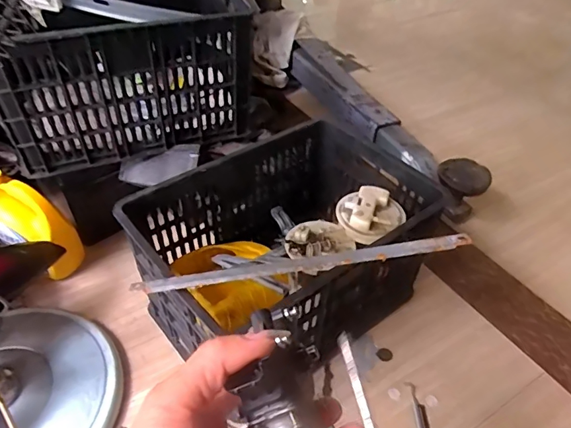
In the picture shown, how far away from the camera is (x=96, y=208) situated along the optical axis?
1030 millimetres

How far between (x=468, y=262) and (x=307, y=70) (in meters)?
0.857

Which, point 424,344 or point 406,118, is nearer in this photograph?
point 424,344

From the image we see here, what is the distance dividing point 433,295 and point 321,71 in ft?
2.774

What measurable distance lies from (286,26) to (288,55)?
3.64 inches

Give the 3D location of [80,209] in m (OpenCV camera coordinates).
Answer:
(-0.451, -0.009, 1.017)

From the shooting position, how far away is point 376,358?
86.3 centimetres

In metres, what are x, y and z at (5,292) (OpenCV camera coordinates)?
(-0.469, 0.133, 0.765)

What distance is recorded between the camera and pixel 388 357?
86.8 centimetres

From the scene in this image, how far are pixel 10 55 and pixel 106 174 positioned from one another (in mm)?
303

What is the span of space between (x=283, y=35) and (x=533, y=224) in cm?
104.7

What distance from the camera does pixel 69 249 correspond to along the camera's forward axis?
969 millimetres

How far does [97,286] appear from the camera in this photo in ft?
3.203

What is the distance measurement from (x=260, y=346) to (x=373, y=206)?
60.8 centimetres

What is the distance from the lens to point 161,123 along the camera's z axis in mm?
951

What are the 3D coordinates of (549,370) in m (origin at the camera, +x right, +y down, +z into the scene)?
(0.526, 0.313, 0.889)

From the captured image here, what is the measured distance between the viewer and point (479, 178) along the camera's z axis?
3.529 ft

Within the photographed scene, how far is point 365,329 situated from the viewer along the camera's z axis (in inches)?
35.52

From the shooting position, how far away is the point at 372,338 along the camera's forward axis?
35.29 inches

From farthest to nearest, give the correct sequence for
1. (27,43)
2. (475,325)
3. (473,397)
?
1. (475,325)
2. (473,397)
3. (27,43)

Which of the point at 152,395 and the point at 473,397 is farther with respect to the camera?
the point at 473,397

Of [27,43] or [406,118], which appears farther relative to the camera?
[406,118]

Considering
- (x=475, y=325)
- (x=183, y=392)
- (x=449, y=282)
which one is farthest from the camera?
(x=449, y=282)
